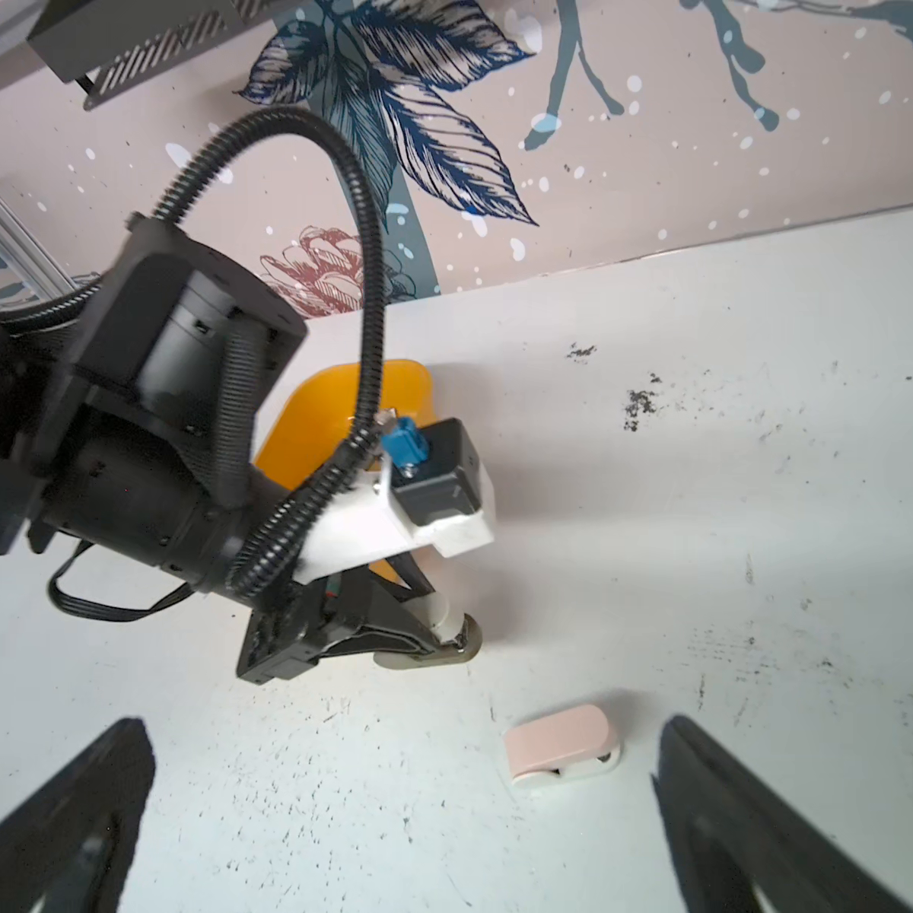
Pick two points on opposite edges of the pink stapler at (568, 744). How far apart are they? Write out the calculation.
True size ≈ 6.4 cm
Edges: (508, 762), (617, 731)
Size in the image = √((617 - 508)² + (762 - 731)²) = 113 px
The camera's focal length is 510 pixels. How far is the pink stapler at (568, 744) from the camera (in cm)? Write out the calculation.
Depth = focal length · true size / size in the image = 510 · 6.4 / 113 = 28.9 cm
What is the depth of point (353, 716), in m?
0.37
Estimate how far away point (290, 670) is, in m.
0.24
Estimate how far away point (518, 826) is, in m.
0.30
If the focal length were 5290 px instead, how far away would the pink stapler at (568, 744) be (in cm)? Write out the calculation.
Depth = focal length · true size / size in the image = 5290 · 6.4 / 113 = 299.6 cm
